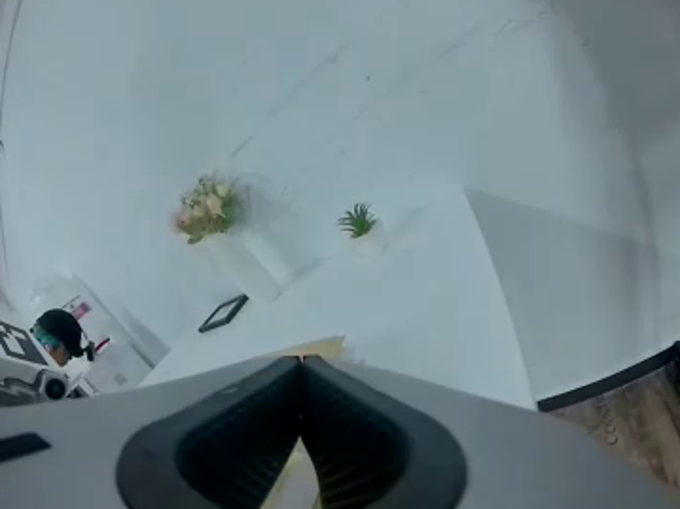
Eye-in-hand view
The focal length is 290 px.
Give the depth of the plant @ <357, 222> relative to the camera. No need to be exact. Around 0.49 m.
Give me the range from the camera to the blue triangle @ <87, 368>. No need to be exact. There isn't a blue triangle in this view.
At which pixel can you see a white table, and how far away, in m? <442, 273>, 0.32 m
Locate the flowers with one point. <203, 205>
